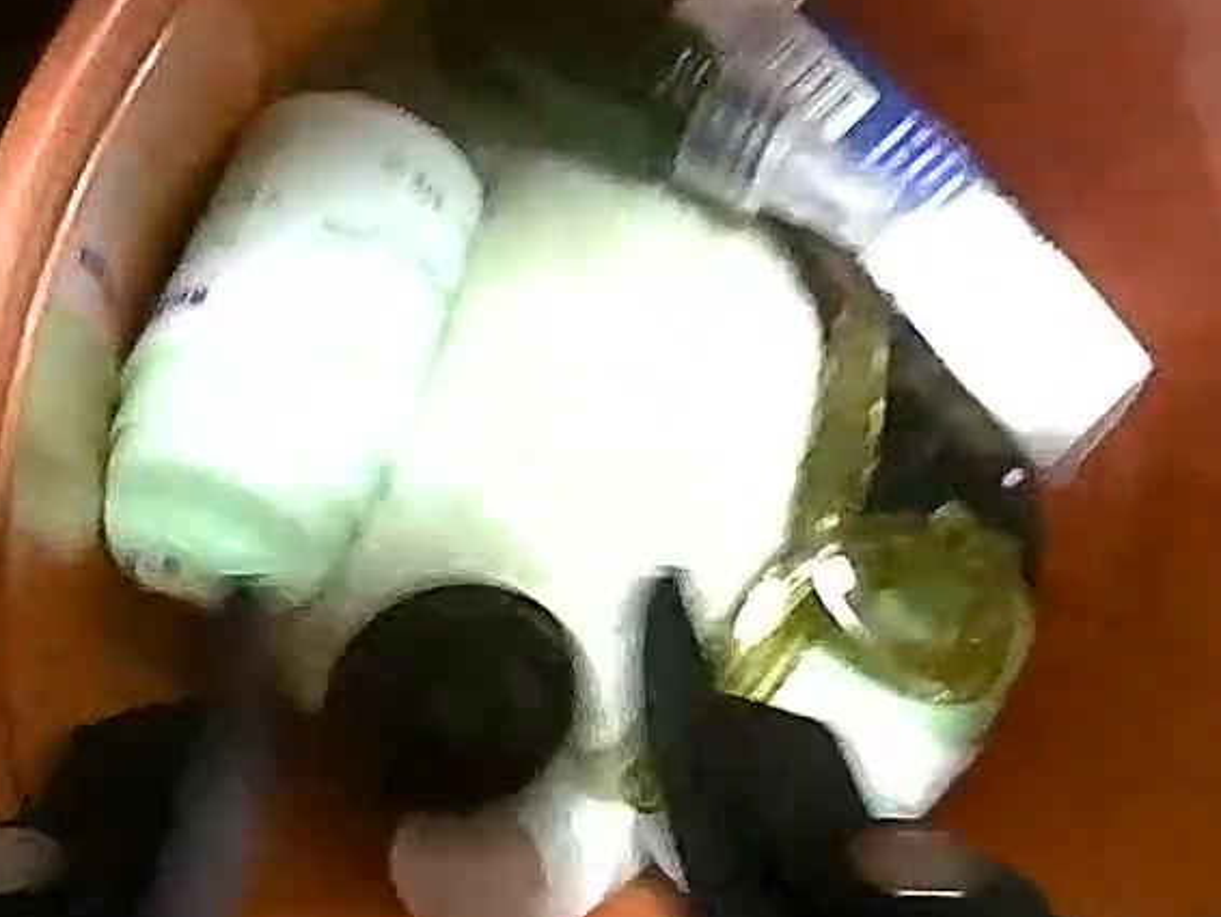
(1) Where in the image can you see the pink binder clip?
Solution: No pink binder clip in this image
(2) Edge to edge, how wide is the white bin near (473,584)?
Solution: No white bin visible
(3) Where in the image do you see a pale green bottle, and how far from the camera (in cm)?
Solution: (300,365), 20.1cm
(4) Work out how far the orange bin near (1206,20) is from the camera's viewpoint.
Solution: 18.8cm
